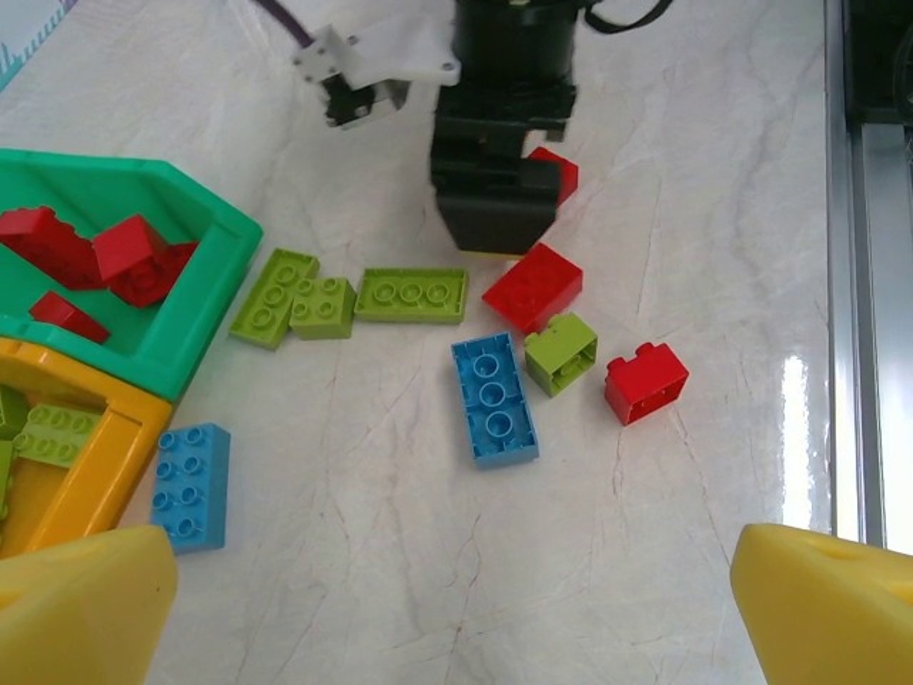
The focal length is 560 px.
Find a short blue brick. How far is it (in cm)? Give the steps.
Position in the image: (190, 485)
Opposite edges: (186, 553), (193, 425)
Apparent size = sqrt((193 - 186)^2 + (553 - 425)^2) = 128 px
Actual size ≈ 6.5 cm
Depth = focal length * actual size / apparent size = 560 * 6.5 / 128 = 28.4 cm
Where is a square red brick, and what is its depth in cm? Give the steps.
Position in the image: (534, 286)
Opposite edges: (503, 320), (568, 260)
Apparent size = sqrt((568 - 503)^2 + (320 - 260)^2) = 88 px
Actual size ≈ 4.9 cm
Depth = focal length * actual size / apparent size = 560 * 4.9 / 88 = 31.2 cm
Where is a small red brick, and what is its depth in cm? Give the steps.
Position in the image: (645, 383)
Opposite edges: (606, 399), (679, 361)
Apparent size = sqrt((679 - 606)^2 + (399 - 361)^2) = 82 px
Actual size ≈ 3.9 cm
Depth = focal length * actual size / apparent size = 560 * 3.9 / 82 = 26.6 cm
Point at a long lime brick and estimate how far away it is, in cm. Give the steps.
Position in the image: (411, 294)
Opposite edges: (357, 296), (465, 296)
Apparent size = 465 - 357 = 108 px
Actual size ≈ 6.6 cm
Depth = focal length * actual size / apparent size = 560 * 6.6 / 108 = 34.2 cm
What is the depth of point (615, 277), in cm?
32.1
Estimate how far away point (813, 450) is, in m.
0.26
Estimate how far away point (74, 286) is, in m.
0.39
